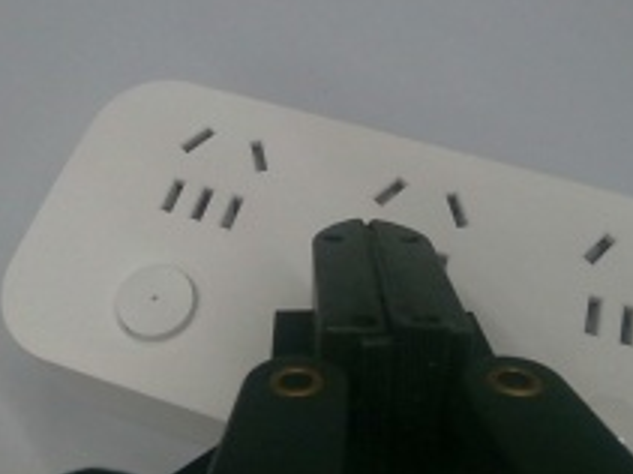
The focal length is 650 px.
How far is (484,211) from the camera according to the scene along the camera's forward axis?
0.13 metres

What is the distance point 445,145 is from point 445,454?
114mm

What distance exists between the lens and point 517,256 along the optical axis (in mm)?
126

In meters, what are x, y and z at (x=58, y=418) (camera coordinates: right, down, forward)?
(-0.057, 0.040, 0.141)

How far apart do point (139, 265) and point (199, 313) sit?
0.62 inches

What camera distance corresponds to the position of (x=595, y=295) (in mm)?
123

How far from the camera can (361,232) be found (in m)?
0.10

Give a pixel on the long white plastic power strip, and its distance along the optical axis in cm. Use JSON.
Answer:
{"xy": [625, 325], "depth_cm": 12.3}

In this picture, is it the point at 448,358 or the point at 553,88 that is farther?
the point at 553,88

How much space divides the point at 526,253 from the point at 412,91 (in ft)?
0.24

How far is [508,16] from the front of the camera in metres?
0.20

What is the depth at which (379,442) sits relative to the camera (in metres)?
0.07

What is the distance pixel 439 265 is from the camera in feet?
0.28

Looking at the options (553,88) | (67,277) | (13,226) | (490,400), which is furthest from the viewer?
(553,88)

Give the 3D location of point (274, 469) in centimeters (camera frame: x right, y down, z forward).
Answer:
(-0.4, 2.1, 5.8)

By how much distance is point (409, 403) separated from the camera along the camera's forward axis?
0.07 metres

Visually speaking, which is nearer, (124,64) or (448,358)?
(448,358)

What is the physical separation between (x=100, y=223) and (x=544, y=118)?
12.2 centimetres
